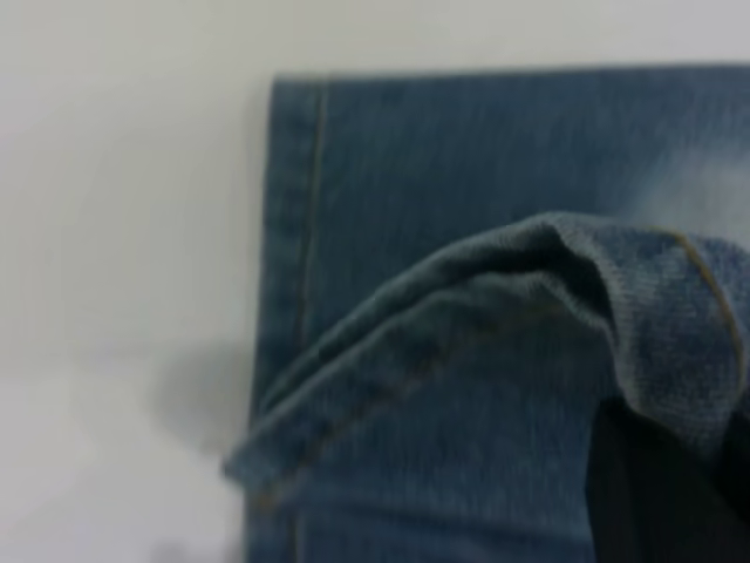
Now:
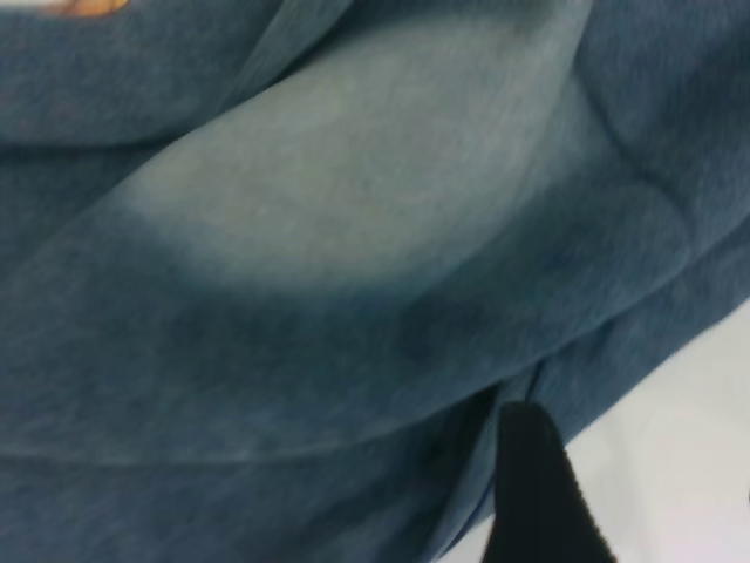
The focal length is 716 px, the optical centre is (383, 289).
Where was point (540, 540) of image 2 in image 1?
on the gripper
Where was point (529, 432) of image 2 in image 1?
on the gripper
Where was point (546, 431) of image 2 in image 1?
on the gripper
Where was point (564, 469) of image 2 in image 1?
on the gripper
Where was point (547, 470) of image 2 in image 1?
on the gripper
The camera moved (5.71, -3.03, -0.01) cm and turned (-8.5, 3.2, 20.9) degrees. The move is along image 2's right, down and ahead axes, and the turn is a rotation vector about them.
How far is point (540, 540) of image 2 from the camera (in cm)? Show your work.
Match in image 1: it moves with the camera, so can't triangulate
Estimated depth ≈ 8.4 cm
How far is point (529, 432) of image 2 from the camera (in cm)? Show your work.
Match in image 1: it moves with the camera, so can't triangulate
Estimated depth ≈ 11.2 cm
